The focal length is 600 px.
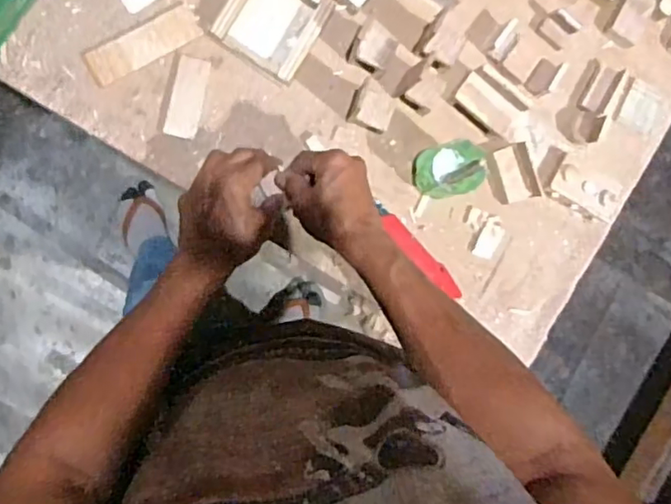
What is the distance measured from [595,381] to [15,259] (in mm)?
1528

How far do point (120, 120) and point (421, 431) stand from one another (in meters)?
0.44

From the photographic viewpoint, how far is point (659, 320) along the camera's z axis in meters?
1.79

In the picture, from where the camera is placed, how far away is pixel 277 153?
0.65 meters

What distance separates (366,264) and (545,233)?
0.30 meters

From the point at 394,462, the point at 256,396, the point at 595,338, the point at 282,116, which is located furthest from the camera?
the point at 595,338

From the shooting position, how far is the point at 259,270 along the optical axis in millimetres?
1445

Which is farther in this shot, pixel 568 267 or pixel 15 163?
pixel 15 163

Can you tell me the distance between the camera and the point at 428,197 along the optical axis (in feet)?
2.23

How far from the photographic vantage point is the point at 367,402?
1.320 ft

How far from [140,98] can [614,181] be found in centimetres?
55.0

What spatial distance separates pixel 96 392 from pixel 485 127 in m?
0.49

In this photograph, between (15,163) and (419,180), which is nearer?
(419,180)

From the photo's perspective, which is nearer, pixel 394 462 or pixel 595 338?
pixel 394 462

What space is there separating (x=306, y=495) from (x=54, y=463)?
0.526 ft

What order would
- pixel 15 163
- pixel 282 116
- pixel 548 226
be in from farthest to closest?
pixel 15 163, pixel 548 226, pixel 282 116

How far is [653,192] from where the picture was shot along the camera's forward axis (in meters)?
1.79

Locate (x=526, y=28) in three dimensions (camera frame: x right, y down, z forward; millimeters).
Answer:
(220, -258, 698)

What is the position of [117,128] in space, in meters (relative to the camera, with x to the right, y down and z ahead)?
(-0.227, -0.129, 0.612)

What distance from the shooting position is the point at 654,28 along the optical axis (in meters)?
0.73

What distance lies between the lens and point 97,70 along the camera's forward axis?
60.2 cm

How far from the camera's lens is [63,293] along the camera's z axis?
4.367 ft

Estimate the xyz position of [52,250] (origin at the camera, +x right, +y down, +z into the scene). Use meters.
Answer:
(-0.635, -0.003, 1.315)
